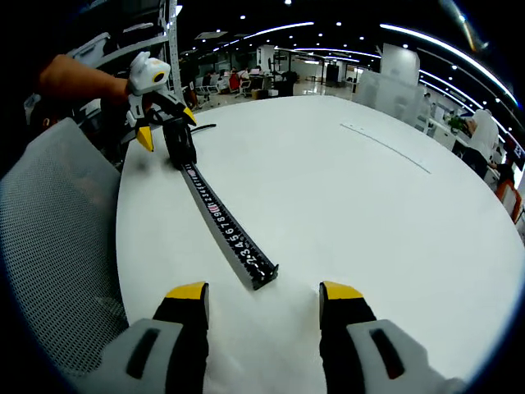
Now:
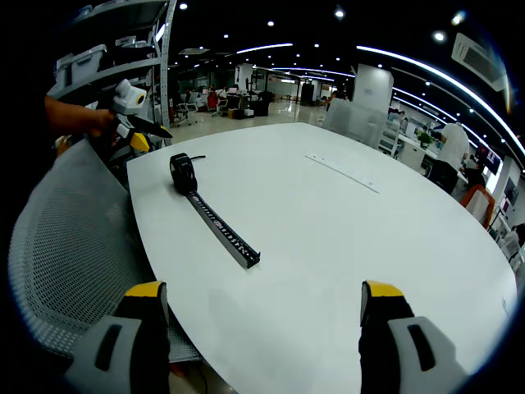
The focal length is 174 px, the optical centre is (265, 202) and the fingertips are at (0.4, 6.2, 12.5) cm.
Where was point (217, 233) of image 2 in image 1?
[211, 224]
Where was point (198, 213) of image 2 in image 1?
[191, 194]
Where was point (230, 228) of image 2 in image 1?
[231, 216]
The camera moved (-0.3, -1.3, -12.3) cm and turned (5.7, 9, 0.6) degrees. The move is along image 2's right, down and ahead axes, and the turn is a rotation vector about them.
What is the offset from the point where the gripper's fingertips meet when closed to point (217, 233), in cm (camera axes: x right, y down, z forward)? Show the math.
Match in image 1: (211, 224)
Lens distortion: small
Without the rotation = (211, 224) rotated by (-5.7, -9, -0.6) degrees = (178, 245)
Parallax in x = 178 - 217 = -39 px
Pixels from centre = 178 - 265 = -87 px
Depth = (focal length × move right - pixels from centre × move ahead) / parallax = (174 × (-0.3) - (-87) × (-12.3)) / (-39) = (-52.2 - 1070.1) / (-39) = -1122.3 / (-39) = 28.8 cm
Right of the camera ≈ -8.2 cm
Down from the camera ≈ 5.4 cm
Offset = (right, down, depth) - fingertips = (-8.2, 5.4, 28.8) - (0.4, 6.2, 12.5) = (-8.6, -0.8, 16.3) cm
Between the fingers? no
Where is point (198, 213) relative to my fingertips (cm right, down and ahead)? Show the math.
Match in image 1: (191, 194)
Lens distortion: small
Without the rotation = (191, 194) rotated by (-5.7, -9, -0.6) degrees = (156, 212)
Parallax in x = 156 - 198 = -42 px
Pixels from centre = 156 - 265 = -109 px
Depth = (focal length × move right - pixels from centre × move ahead) / parallax = (174 × (-0.3) - (-109) × (-12.3)) / (-42) = (-52.2 - 1340.7) / (-42) = -1392.9 / (-42) = 33.2 cm
Right of the camera ≈ -13.4 cm
Down from the camera ≈ 2.4 cm
Offset = (right, down, depth) - fingertips = (-13.4, 2.4, 33.2) - (0.4, 6.2, 12.5) = (-13.8, -3.8, 20.7) cm
Between the fingers? no
